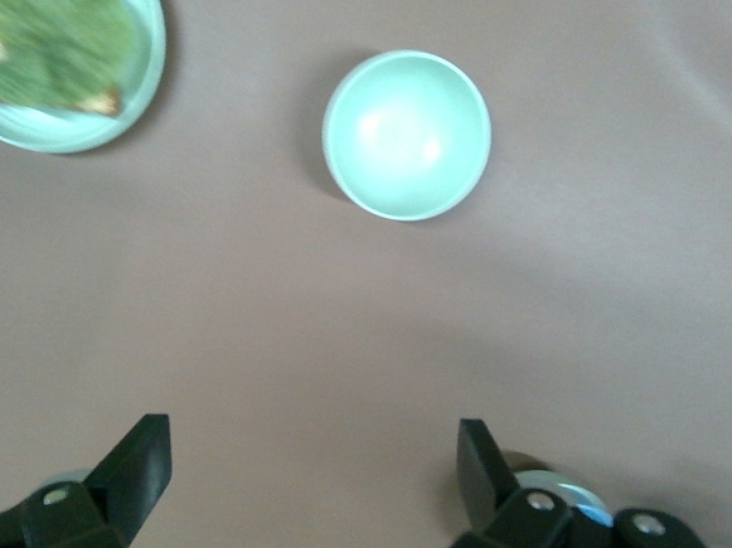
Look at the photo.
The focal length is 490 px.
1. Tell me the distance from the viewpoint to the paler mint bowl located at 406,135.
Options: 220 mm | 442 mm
442 mm
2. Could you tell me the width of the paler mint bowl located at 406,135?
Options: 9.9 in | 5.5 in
5.5 in
